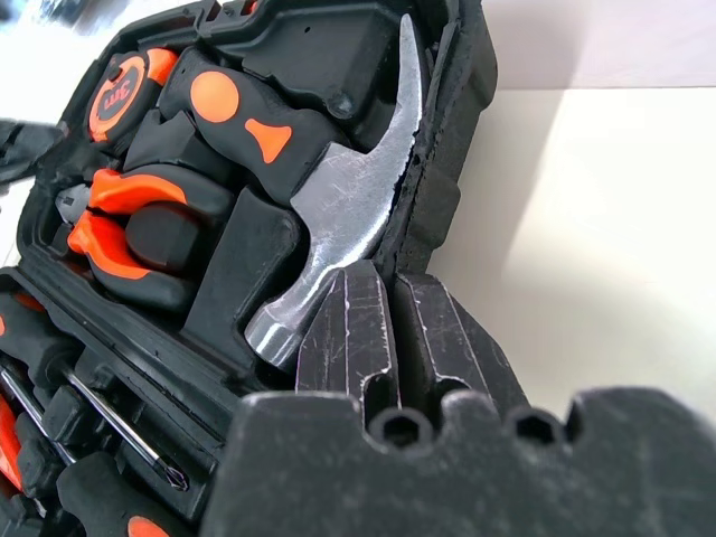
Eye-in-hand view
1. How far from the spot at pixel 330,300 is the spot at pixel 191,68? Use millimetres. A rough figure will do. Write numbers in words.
one hundred thirty-four millimetres
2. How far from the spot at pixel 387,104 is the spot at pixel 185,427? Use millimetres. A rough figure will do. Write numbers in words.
one hundred eight millimetres
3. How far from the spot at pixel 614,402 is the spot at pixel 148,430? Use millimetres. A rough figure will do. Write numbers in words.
one hundred thirty-four millimetres
